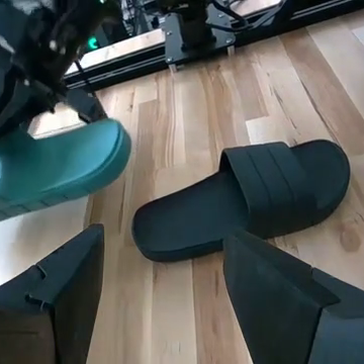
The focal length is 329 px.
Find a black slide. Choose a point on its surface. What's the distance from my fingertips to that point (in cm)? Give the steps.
Where the fingertips would meet: at (169, 242), depth ~ 11.0 cm
Black slide: at (248, 197), depth ~ 31.4 cm
Ahead = object depth - fingertip depth = 31.4 - 11.0 = 20.4 cm
Right of the fingertips ~ 9.5 cm
Down from the fingertips ~ -0.7 cm
Total distance = sqrt(ahead**2 + right**2 + down**2) = sqrt(20.4**2 + 9.5**2 + (-0.7)**2) = 22.5 cm
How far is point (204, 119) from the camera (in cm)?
50.0
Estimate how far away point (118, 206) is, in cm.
44.9
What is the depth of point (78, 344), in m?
0.077
